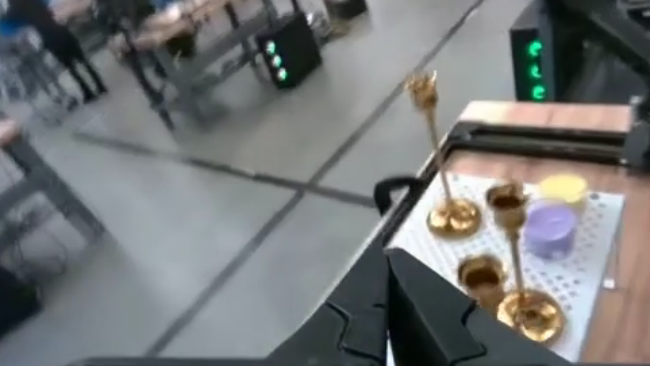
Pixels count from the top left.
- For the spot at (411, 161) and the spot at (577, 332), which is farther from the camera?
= spot at (411, 161)
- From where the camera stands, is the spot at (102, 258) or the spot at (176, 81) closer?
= spot at (102, 258)
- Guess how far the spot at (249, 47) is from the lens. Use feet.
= 13.3
